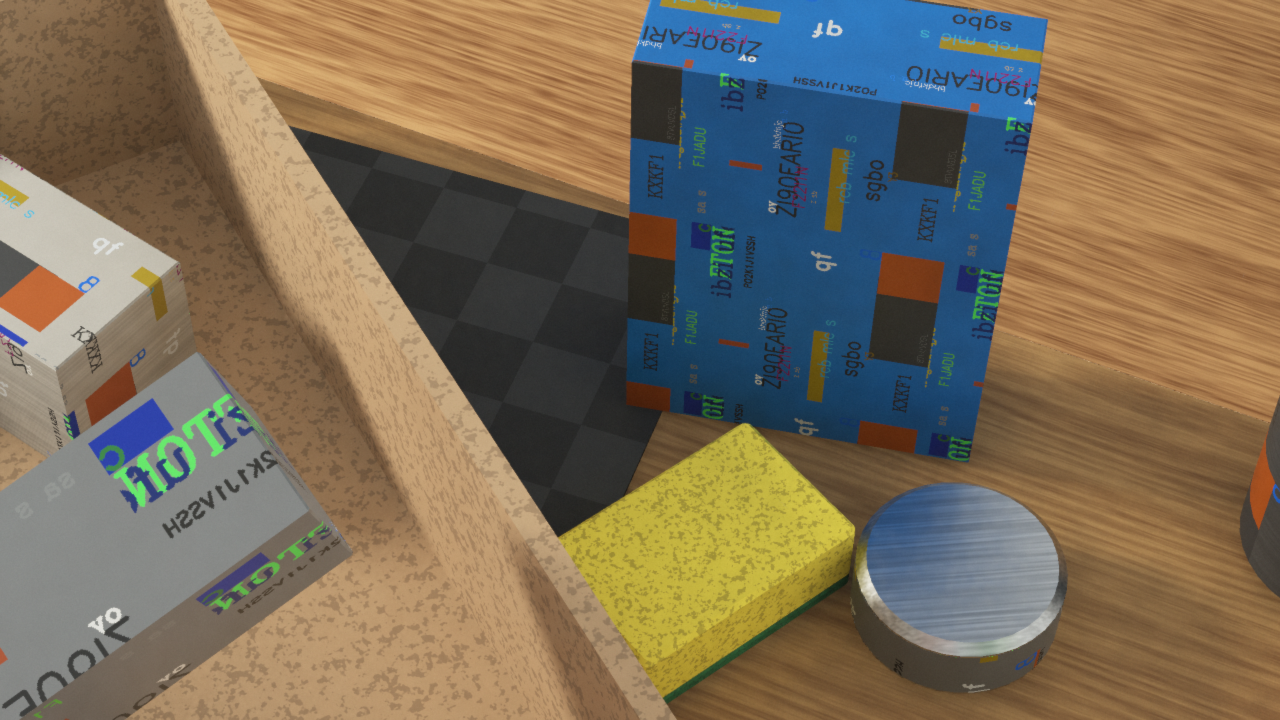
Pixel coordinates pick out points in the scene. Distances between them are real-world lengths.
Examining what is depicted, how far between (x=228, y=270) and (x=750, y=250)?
267 millimetres

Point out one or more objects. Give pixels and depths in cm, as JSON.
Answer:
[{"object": "sponge", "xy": [712, 557], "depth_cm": 100.7}, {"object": "can", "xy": [958, 587], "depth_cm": 100.6}]

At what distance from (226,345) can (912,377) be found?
0.303 meters

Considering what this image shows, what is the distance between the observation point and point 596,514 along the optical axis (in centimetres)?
102.1

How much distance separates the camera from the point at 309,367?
1.112m

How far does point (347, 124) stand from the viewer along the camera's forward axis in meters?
1.214

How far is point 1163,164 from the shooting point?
85.15 inches

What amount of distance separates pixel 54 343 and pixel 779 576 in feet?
1.001

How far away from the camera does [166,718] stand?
0.997 m

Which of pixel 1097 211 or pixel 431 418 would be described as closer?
pixel 431 418

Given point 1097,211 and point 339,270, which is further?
point 1097,211

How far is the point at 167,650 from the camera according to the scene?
862mm

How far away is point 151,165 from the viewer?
1.188 m

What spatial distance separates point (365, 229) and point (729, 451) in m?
0.229

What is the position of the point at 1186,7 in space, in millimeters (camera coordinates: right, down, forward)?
(493, -318, 2288)

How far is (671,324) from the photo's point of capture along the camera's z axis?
1.056m

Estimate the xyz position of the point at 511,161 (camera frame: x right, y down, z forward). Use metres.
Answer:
(-0.109, -0.168, 2.154)

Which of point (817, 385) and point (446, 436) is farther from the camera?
point (817, 385)
